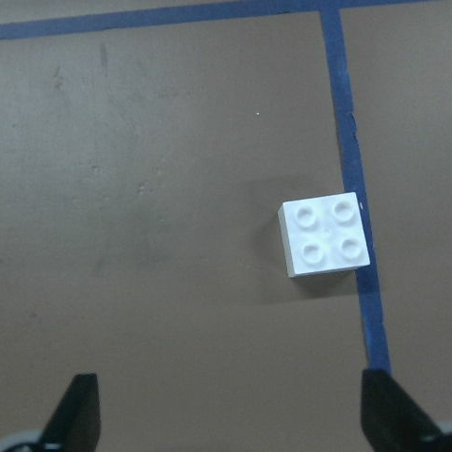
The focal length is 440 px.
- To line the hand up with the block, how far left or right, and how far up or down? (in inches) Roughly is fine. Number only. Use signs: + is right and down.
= +2, -2
